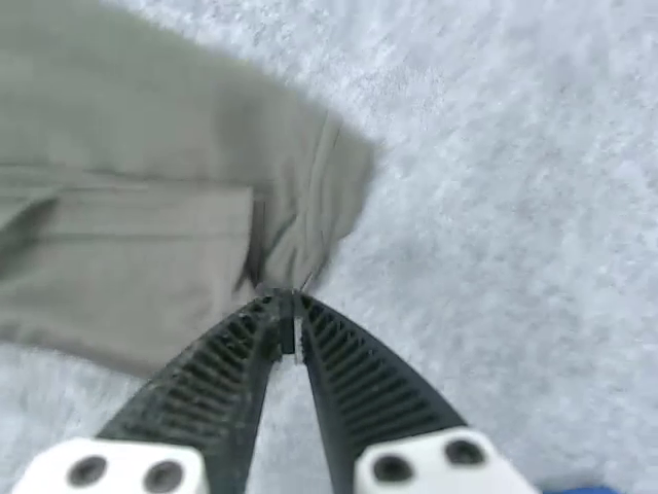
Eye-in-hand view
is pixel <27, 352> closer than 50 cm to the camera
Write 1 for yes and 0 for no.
1

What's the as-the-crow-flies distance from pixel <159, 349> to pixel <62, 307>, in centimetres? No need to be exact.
4 cm

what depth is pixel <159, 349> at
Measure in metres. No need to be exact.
0.21 m

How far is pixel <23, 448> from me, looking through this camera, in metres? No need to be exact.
0.20 m

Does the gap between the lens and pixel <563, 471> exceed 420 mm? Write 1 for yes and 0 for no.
0

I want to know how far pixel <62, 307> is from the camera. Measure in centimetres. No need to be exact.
20 cm

